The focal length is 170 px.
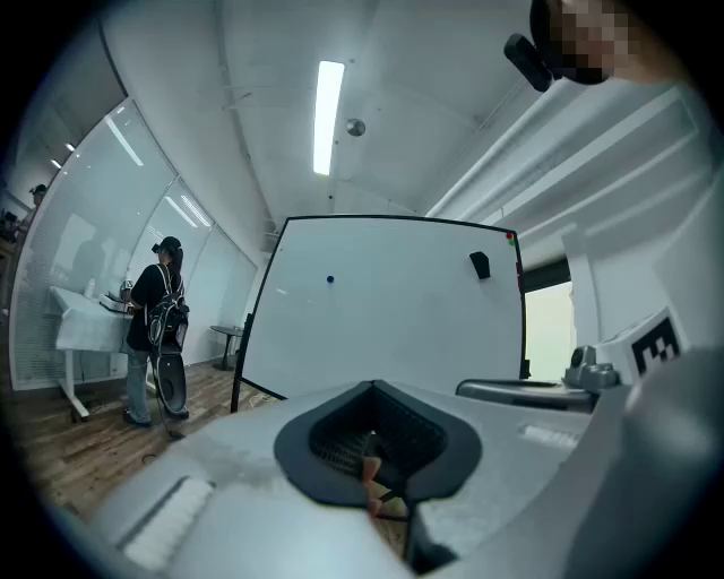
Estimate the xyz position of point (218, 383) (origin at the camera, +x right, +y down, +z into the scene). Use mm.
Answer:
(-2459, 1565, 2148)

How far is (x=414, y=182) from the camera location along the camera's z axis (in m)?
2.03

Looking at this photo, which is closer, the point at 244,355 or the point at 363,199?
the point at 244,355

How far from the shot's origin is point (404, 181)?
205.4 centimetres

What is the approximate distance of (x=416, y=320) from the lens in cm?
62.1

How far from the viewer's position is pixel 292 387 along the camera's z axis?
63.7 cm

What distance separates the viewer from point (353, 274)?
2.369ft

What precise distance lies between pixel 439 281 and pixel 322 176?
8.713 feet

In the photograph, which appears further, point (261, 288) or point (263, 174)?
point (263, 174)

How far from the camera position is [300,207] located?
123.66 inches

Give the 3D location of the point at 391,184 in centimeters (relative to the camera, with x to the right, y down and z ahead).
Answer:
(38.3, -150.2, 215.9)

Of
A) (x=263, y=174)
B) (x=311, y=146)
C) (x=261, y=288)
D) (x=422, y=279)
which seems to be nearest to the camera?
(x=422, y=279)

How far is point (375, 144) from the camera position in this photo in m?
1.66

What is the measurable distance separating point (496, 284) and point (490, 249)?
0.16 metres

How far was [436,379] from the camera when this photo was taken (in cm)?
55.1

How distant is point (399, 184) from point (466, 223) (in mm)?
1848

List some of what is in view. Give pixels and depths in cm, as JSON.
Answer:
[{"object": "whiteboard", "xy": [396, 329], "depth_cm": 62.6}, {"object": "magnet", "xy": [330, 279], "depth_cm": 73.6}, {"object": "black eraser", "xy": [481, 266], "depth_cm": 60.4}]

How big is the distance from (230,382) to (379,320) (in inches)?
129.96
